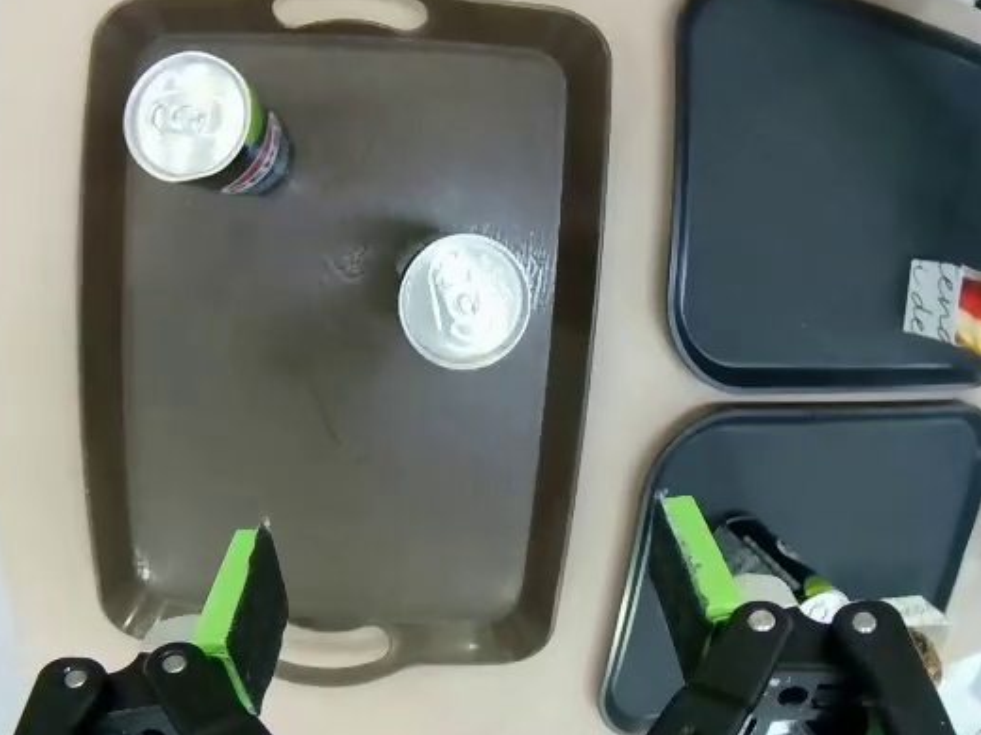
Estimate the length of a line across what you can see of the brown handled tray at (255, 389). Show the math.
Actual size ~ 28.9 cm
Edge pixels: (81, 310), (591, 337)
Size in pixels = sqrt((591 - 81)**2 + (337 - 310)**2) = 511 px
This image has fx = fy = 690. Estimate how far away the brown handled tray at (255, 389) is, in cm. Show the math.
Depth = focal length * actual size / size in pixels = 690 * 28.9 / 511 = 39.0 cm
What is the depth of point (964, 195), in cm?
38.0
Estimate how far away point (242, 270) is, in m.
0.375
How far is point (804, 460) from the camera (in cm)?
40.7
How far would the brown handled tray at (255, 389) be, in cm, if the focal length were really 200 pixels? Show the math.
Depth = focal length * actual size / size in pixels = 200 * 28.9 / 511 = 11.3 cm
